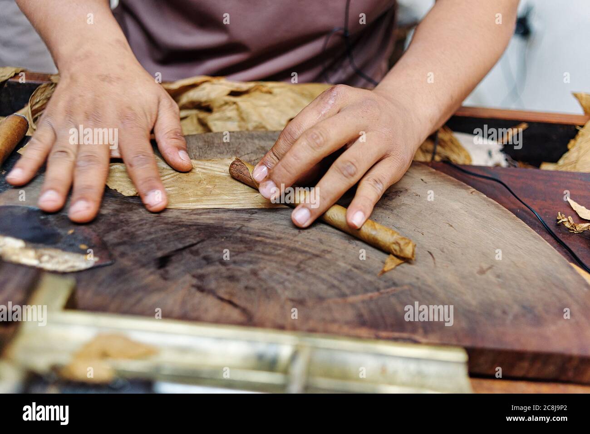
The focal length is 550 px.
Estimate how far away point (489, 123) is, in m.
0.653
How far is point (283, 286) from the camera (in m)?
0.395
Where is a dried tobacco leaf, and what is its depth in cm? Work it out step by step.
Location: (195, 186)
Opposite edges: (108, 175), (283, 205)
Apparent size = √((283 - 108)² + (205 - 175)²) = 178 px
True size ≈ 16.0 cm
Distance from the camera = focal length × true size / apparent size = 550 × 16.0 / 178 = 49.4 cm
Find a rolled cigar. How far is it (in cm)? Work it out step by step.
Location: (339, 218)
Opposite edges: (229, 167), (413, 253)
Apparent size = √((413 - 229)² + (253 - 167)²) = 203 px
True size ≈ 16.2 cm
Distance from the camera = focal length × true size / apparent size = 550 × 16.2 / 203 = 43.9 cm
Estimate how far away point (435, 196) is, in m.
0.517
